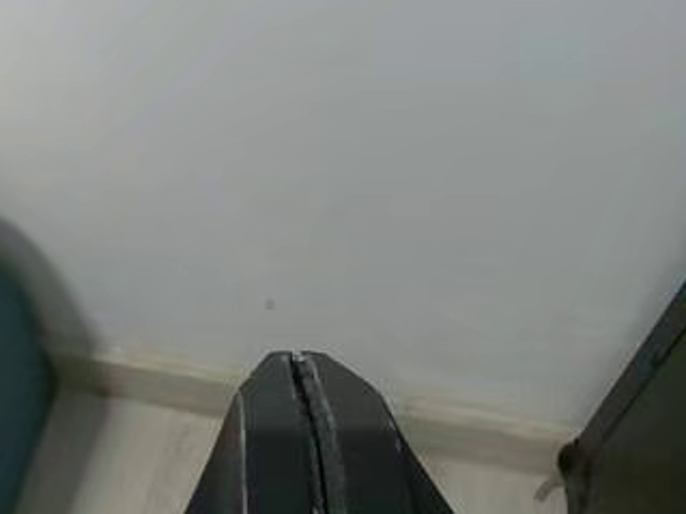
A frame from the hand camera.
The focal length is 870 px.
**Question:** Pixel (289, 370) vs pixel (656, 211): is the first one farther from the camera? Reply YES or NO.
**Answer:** NO

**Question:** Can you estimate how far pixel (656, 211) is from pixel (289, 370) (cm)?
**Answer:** They're about 51.9 cm apart.

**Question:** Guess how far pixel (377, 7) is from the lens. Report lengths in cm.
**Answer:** 48.0 cm.

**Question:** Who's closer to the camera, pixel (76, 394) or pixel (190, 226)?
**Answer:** Pixel (190, 226) is in front.

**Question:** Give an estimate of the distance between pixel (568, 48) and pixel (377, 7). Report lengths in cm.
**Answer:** Roughly 10.2 cm in a straight line.

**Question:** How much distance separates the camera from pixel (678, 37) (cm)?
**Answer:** Close to 47.5 cm.

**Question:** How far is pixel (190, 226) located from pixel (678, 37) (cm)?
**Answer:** I'd say 34.3 cm.

